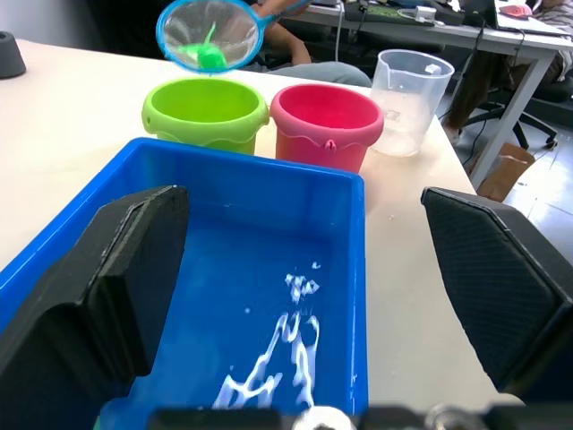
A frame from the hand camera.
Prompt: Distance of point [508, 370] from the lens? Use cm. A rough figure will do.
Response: About 7cm from the camera.

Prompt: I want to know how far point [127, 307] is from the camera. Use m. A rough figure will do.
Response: The camera is 0.06m from point [127, 307].

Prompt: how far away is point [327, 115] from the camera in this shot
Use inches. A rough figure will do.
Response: The camera is 16in from point [327, 115].

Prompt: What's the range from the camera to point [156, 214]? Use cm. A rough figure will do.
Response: Approximately 7cm.

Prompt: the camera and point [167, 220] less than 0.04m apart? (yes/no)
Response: no

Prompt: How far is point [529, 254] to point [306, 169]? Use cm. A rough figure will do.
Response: Around 22cm, point to point.

